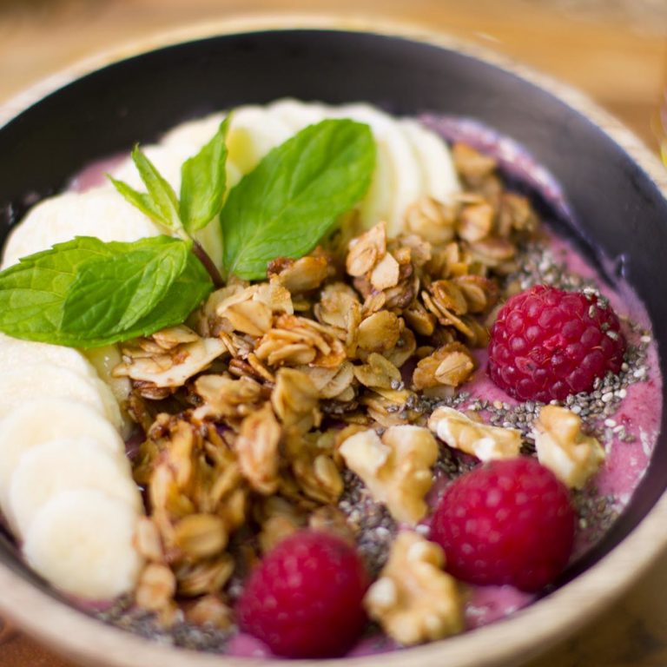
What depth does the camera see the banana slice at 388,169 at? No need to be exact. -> approx. 12 inches
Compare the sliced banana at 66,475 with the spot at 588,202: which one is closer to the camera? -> the sliced banana at 66,475
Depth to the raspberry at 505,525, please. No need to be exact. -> approx. 9 inches
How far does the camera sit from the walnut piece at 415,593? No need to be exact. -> approx. 9 inches
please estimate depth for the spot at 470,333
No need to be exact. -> approx. 10 inches
